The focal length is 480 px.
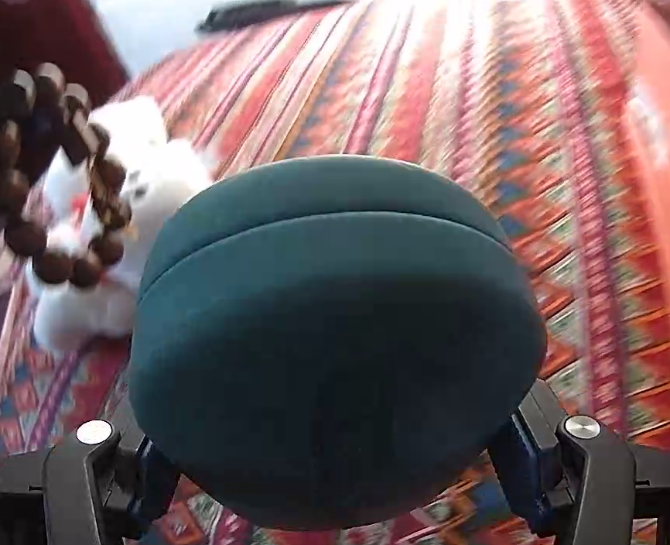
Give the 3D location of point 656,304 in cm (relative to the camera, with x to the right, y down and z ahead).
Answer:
(20.8, 2.7, 25.9)

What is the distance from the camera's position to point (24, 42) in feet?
3.271

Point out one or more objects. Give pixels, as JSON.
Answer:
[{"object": "white plush bear", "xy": [132, 186]}]

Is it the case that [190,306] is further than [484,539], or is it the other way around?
[484,539]

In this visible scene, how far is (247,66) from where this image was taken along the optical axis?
70.2 centimetres

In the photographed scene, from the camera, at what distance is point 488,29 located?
1.838 ft

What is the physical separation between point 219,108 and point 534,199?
0.454 m

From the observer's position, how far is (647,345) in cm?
24.6

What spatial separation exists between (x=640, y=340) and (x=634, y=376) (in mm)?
26

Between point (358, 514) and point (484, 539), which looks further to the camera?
point (484, 539)

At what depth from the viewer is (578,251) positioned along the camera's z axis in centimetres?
31.4

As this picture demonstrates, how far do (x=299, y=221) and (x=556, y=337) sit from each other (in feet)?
0.861

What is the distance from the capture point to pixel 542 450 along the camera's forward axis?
0.250ft

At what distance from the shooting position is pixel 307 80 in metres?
0.601

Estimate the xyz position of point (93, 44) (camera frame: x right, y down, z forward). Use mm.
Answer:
(-598, -539, 958)

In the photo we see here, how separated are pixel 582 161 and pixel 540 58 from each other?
197 millimetres

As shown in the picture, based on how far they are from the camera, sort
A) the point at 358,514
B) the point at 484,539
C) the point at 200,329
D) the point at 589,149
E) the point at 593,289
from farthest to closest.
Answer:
the point at 589,149, the point at 593,289, the point at 484,539, the point at 358,514, the point at 200,329

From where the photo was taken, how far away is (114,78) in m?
1.031
